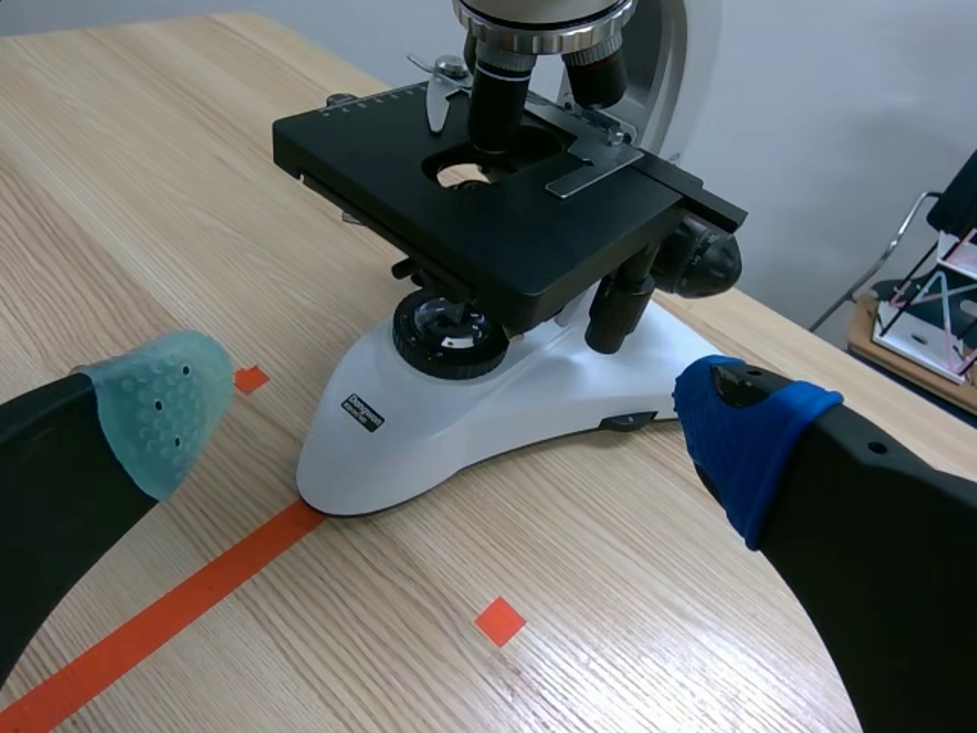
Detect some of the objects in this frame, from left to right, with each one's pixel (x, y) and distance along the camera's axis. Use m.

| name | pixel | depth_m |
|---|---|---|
| orange tape strip | [74, 686] | 0.248 |
| orange square sticker | [248, 379] | 0.375 |
| orange square sticker | [499, 622] | 0.301 |
| white and black microscope | [535, 194] | 0.237 |

